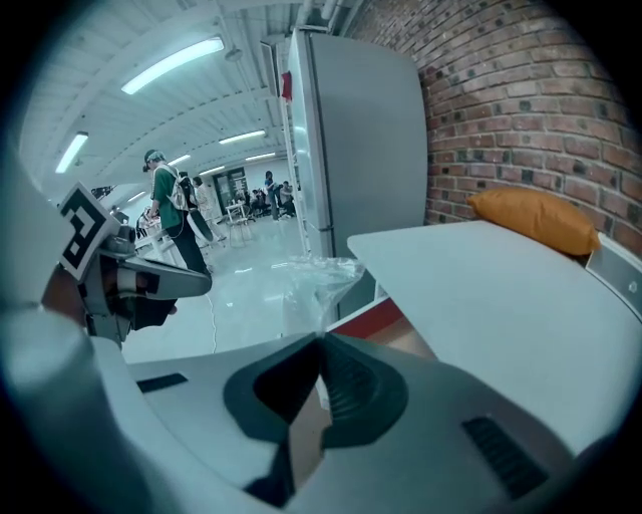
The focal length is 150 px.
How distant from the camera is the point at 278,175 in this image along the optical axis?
3.381m

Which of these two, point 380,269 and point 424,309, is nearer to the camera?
point 424,309

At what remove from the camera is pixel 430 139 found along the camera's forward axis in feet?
1.719

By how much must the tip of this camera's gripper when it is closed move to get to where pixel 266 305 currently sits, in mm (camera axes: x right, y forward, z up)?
(-496, 1111, -356)

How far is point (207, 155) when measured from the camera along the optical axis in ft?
9.244

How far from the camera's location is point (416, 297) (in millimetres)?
137

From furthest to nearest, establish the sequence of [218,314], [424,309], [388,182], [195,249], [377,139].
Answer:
[195,249] > [218,314] > [388,182] > [377,139] > [424,309]

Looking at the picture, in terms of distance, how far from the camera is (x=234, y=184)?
3.252 metres

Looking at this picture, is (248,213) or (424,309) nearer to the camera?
(424,309)

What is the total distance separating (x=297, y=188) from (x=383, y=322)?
95.0 centimetres

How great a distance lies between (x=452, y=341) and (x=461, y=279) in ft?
0.316

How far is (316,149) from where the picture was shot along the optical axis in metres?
0.429

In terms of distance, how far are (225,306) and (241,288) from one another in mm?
273

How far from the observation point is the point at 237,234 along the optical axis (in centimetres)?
314.1

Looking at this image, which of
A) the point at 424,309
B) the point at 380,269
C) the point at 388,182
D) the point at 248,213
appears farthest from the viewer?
the point at 248,213

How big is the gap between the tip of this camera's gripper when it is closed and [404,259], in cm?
16.3

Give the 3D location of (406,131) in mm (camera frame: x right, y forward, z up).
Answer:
(337, 463, 523)

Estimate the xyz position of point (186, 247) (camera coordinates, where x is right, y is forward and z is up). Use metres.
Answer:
(-1.609, 1.383, 0.126)

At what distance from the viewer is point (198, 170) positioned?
2941 millimetres

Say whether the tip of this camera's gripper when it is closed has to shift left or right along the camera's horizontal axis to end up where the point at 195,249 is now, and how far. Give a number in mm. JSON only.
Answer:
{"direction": "left", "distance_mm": 1554}

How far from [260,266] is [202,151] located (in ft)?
12.482

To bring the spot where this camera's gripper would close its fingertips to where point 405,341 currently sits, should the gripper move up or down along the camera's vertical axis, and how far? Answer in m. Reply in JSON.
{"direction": "down", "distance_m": 0.136}

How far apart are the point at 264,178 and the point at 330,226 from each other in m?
3.697

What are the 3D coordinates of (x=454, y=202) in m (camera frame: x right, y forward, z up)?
(0.578, 0.523, 0.249)

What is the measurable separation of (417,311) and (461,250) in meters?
0.178

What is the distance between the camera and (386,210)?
594 millimetres
